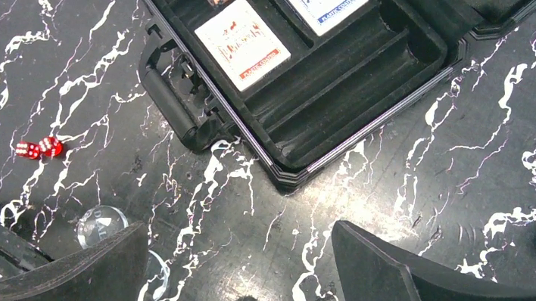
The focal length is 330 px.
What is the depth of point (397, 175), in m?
0.337
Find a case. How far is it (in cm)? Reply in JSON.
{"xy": [359, 72], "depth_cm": 33.4}
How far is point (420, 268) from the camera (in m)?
0.087
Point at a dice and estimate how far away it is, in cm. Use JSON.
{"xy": [26, 150], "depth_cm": 38.6}
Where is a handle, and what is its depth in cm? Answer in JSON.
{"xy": [154, 83], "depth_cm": 36.9}
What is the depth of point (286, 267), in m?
0.340
